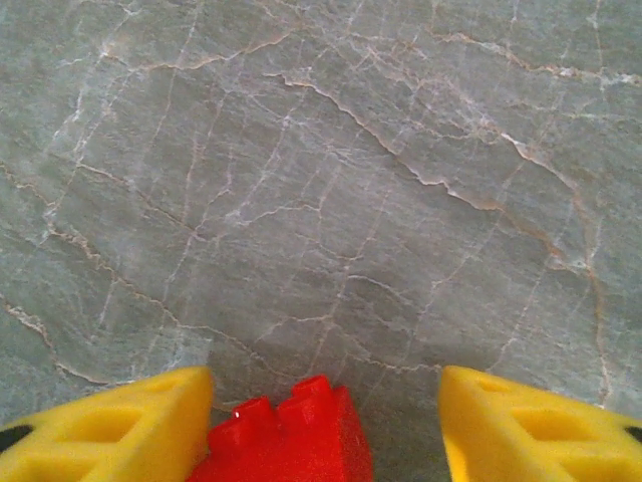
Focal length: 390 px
Seen from the camera, which is farther off, point <308, 462> or point <309, 242>?
Point <309, 242> sits farther back.

Distance from camera: which is greater, point <506, 322> or point <180, 378>?
That would be point <506, 322>.

please estimate depth for point <32, 261>
11.7 cm, roughly.

Any idea how far point <180, 378> is from point <506, 322>?
About 8.1 cm apart.

How far back from the lens is point <196, 340>?
Maybe 10.9 cm.

